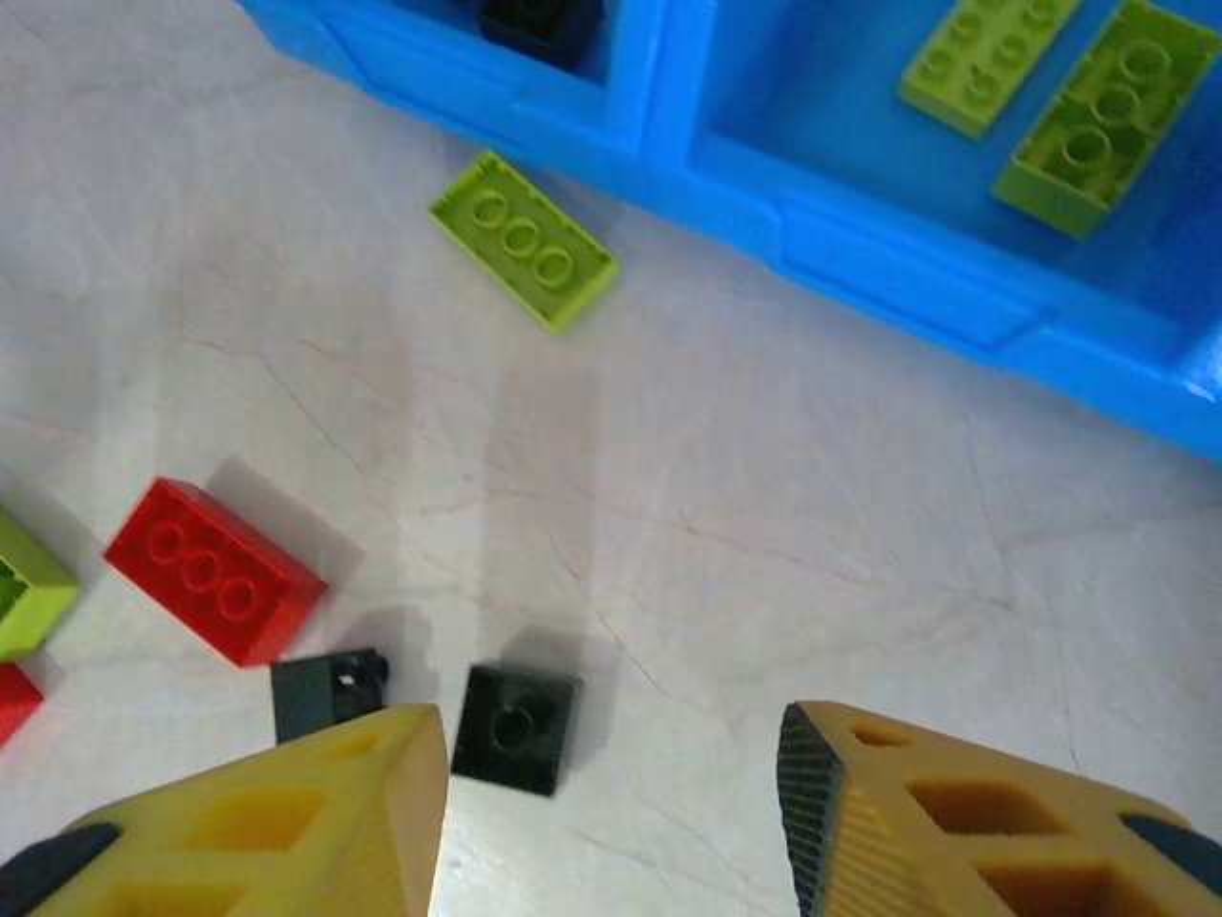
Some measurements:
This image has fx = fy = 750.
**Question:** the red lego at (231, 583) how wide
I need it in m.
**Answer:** Just about 0.035 m.

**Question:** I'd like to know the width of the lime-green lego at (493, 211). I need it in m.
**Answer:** Just about 0.032 m.

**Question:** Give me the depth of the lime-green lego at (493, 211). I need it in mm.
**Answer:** Maybe 258 mm.

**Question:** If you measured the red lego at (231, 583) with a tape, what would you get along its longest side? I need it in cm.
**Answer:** It comes to about 6.6 cm.

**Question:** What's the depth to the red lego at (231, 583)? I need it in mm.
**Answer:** 236 mm or so.

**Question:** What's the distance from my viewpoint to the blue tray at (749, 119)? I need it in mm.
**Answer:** About 237 mm.

